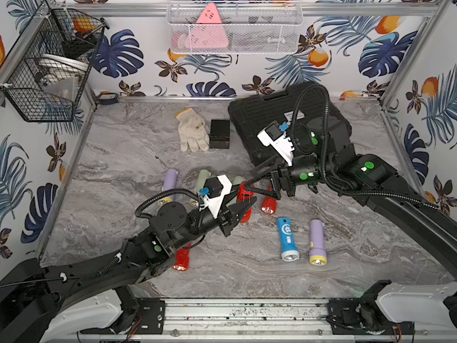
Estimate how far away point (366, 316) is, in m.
0.67
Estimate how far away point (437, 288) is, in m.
0.53
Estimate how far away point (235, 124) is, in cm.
112.1
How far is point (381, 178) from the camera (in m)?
0.52
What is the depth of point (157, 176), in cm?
102.0
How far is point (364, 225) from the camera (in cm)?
91.6
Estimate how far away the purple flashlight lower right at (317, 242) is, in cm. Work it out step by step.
Edges: (317, 218), (317, 266)
Physical size ≈ 13.2 cm
Apparent size = 266 − 218 = 48 px
Focal length ≈ 310 px
Depth = focal length × physical size / apparent size = 310 × 13.2 / 48 = 85.2 cm
